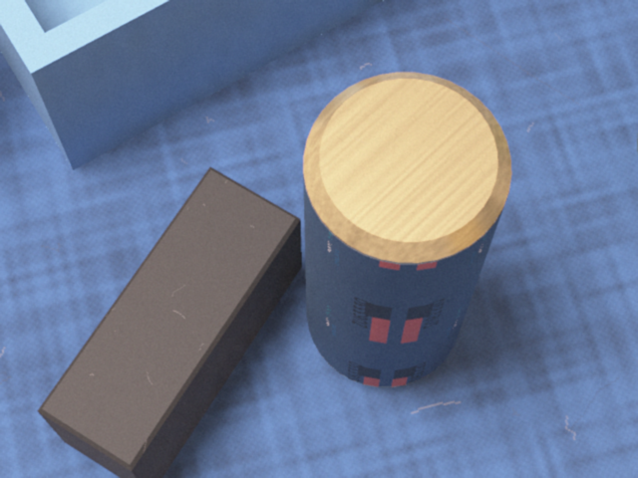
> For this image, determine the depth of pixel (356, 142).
approx. 331 millimeters
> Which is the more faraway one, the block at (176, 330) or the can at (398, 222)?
the block
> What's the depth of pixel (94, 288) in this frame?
approx. 458 millimeters
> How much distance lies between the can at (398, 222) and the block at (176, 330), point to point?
approx. 106 millimeters
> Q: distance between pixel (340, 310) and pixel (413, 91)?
approx. 75 millimeters
